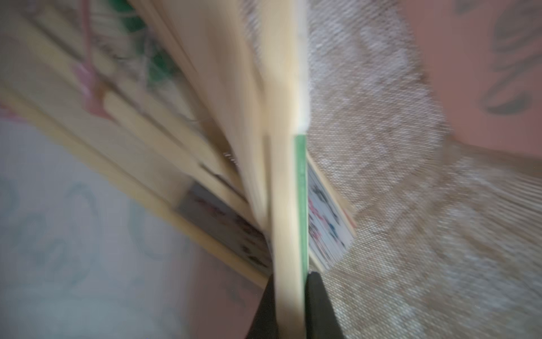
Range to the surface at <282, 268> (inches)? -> 2.6 inches from the camera.
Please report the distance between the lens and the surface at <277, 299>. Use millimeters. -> Roughly 66 millimeters from the viewpoint.
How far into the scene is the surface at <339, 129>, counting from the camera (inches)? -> Around 5.3 inches.
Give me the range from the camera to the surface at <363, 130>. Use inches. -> Looks like 5.3 inches.
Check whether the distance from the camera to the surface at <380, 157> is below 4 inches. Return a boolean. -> false
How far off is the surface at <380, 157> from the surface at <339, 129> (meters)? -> 0.036 meters or so.
